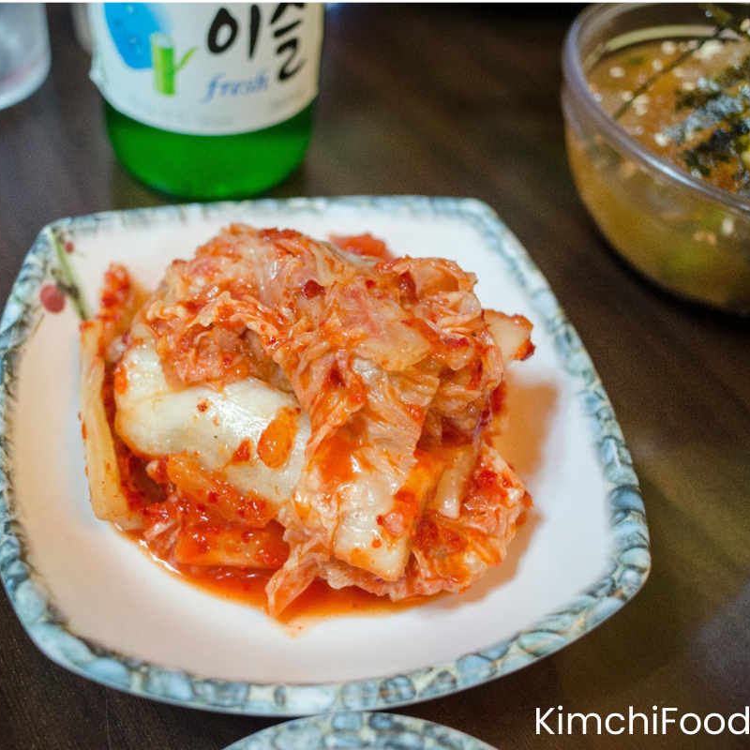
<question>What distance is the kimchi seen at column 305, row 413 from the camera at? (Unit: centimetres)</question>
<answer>26.8 cm.</answer>
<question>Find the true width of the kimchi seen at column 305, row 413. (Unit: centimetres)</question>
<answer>11.6 cm.</answer>
